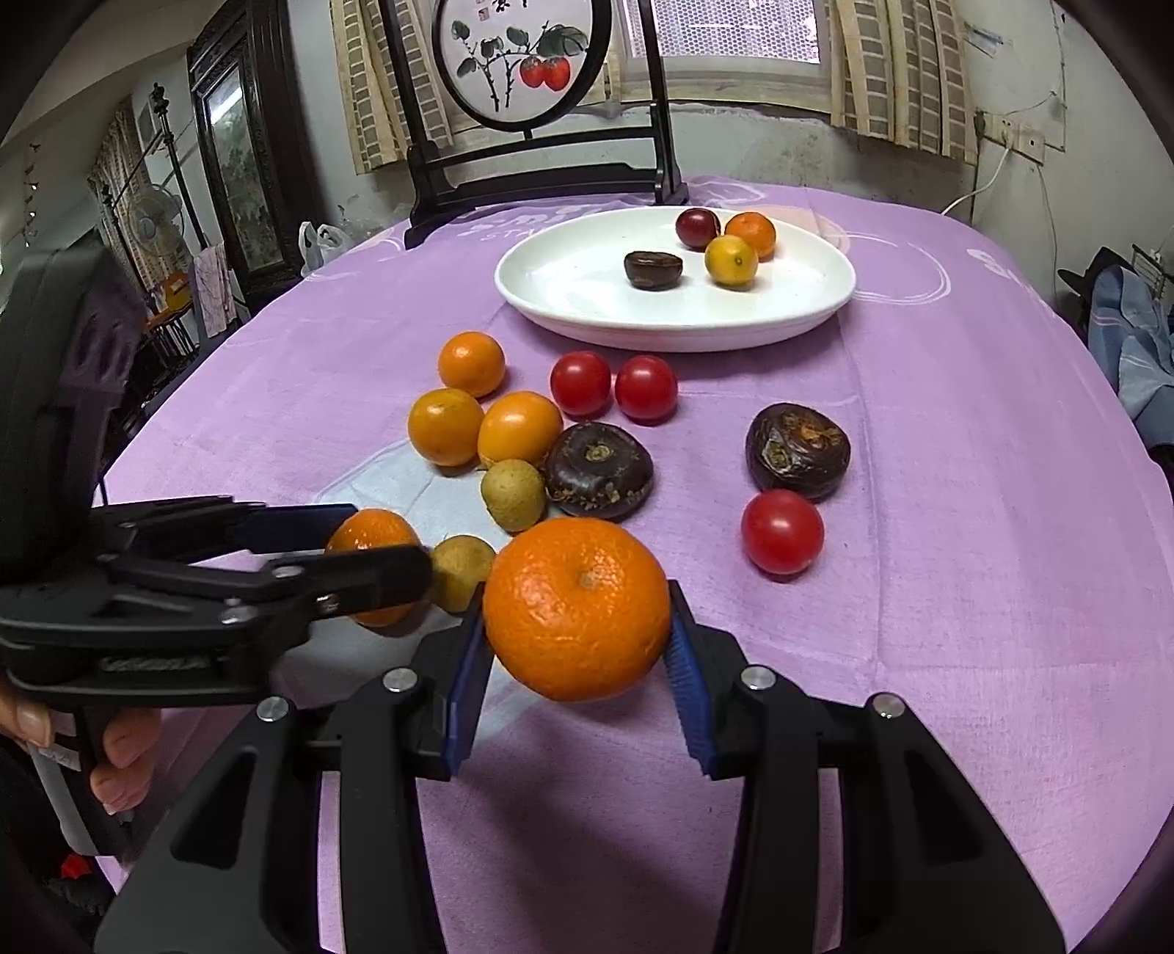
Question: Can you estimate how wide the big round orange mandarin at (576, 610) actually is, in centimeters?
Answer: About 4.3 centimeters

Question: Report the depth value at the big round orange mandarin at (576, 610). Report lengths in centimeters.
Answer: About 9.1 centimeters

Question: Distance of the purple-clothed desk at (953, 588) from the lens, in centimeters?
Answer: About 12.2 centimeters

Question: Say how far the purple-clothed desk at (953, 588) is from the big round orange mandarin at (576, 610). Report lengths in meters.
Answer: About 0.144 meters

